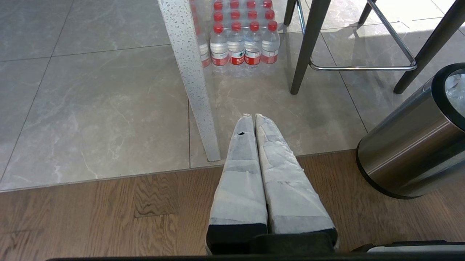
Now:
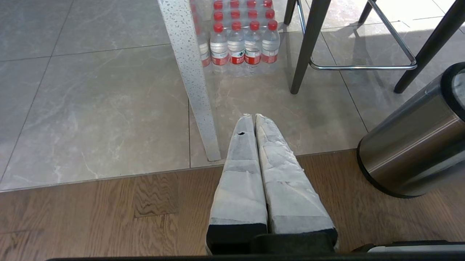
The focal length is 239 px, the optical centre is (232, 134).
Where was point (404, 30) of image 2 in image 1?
[404, 31]
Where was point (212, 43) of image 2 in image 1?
[212, 44]
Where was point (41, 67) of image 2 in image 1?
[41, 67]
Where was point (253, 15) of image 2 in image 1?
[253, 16]
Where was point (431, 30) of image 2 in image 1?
[431, 31]
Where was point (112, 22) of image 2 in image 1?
[112, 22]
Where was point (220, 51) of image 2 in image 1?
[220, 52]
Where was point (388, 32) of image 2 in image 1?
[387, 33]
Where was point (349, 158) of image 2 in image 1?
[349, 158]
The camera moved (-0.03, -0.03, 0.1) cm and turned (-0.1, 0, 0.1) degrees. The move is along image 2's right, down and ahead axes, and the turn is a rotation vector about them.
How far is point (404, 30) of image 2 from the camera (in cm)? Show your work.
In image 1: (404, 31)
Lens distortion: small
With the camera's turn undone = (404, 31) rotated by (0.1, 0, -0.1) degrees = (404, 30)
Disparity in x = 404 - 404 = 0 px, too small to triangulate
Depth by eye ~ 106.3 cm
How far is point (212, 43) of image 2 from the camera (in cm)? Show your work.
In image 1: (212, 44)
Lens distortion: small
With the camera's turn undone = (212, 44) rotated by (0.1, 0, -0.1) degrees = (212, 44)
Disparity in y = 44 - 43 = 1 px, too small to triangulate
Depth by eye ~ 84.5 cm
